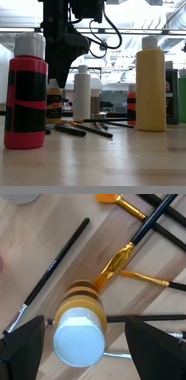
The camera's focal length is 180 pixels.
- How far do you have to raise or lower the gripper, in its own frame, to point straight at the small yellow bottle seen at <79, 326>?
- up by 1 centimeter
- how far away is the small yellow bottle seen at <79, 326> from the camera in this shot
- 9 centimeters
